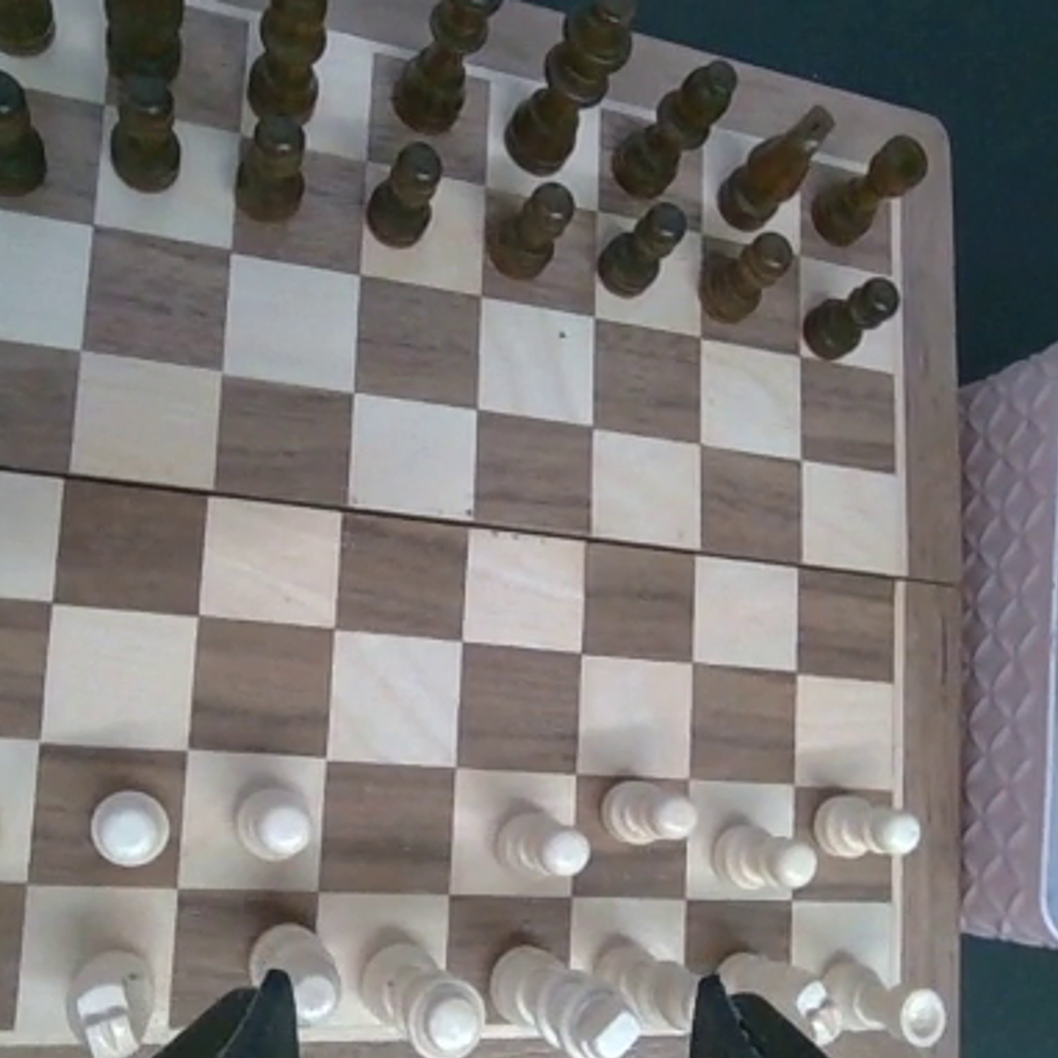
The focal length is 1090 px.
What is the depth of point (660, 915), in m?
0.268
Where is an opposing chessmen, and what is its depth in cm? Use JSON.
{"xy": [643, 164], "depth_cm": 27.8}
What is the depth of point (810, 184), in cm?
30.4
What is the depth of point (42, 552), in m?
0.232
